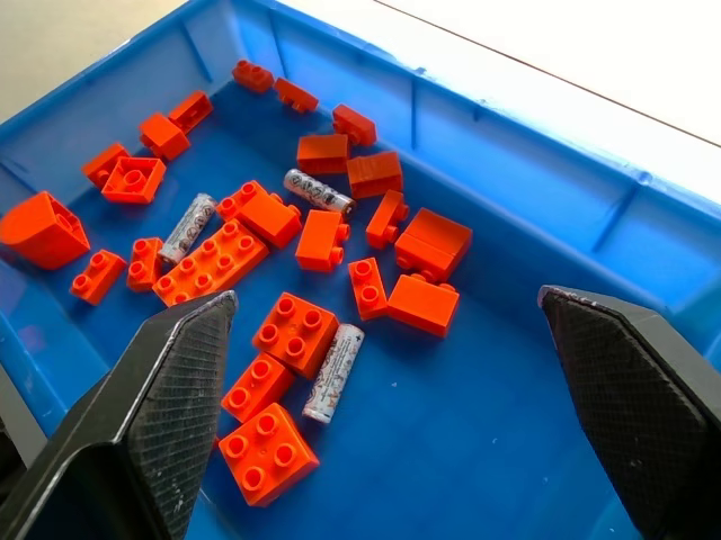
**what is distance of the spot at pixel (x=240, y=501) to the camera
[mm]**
186 mm

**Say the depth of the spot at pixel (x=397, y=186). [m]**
0.253 m

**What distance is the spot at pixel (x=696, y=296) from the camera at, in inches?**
7.4 in

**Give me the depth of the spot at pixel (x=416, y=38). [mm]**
318 mm

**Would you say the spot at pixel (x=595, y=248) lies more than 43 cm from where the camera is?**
nope

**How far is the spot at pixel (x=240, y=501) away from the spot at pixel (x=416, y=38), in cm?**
31.0 cm

